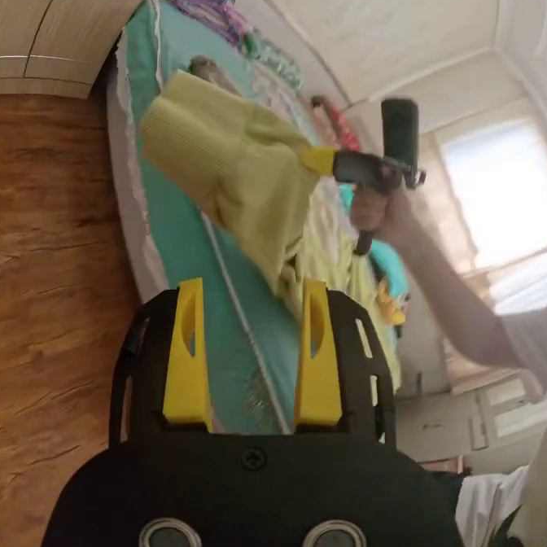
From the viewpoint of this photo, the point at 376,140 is 2.064 meters away.
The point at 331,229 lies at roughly 0.754 meters from the camera.
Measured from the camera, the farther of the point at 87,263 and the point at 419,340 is the point at 419,340.
